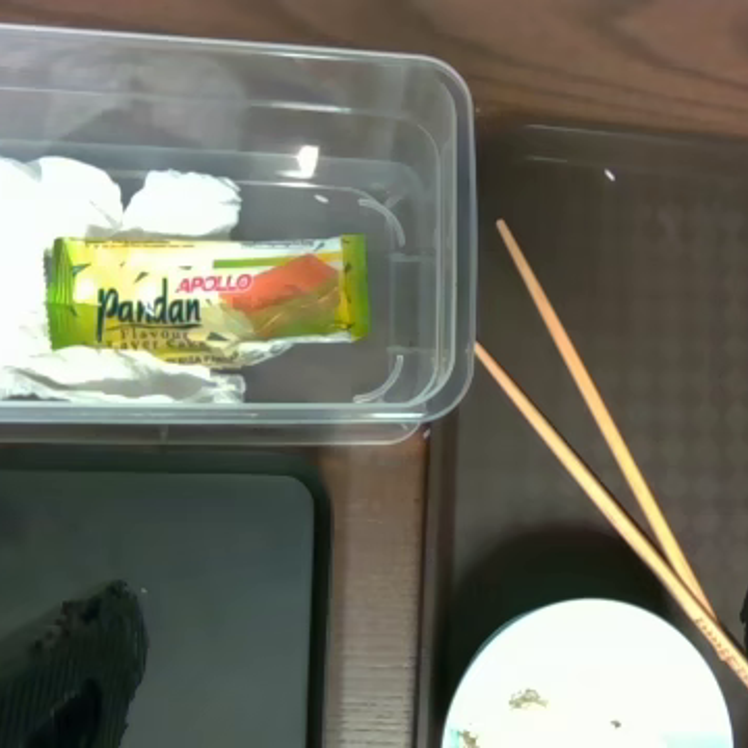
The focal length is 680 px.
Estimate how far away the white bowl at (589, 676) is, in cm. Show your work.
Physical size ~ 10.3 cm
Edge pixels: (466, 673), (711, 673)
Size in pixels = 711 - 466 = 245 px
Depth = focal length * physical size / size in pixels = 680 * 10.3 / 245 = 28.6 cm
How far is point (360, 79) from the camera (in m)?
0.254
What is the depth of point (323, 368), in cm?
31.9
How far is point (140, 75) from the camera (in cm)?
27.0
